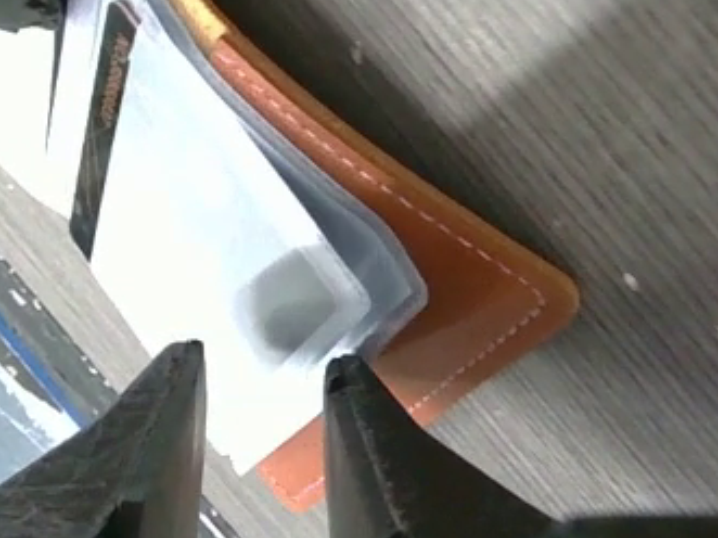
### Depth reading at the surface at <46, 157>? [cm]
17.9

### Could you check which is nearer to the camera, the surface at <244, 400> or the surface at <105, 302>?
surface at <244, 400>

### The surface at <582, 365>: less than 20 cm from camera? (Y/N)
Y

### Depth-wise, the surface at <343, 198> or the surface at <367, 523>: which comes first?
surface at <367, 523>

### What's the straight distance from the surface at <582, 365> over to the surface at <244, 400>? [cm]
6.5

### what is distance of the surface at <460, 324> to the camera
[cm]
13.0

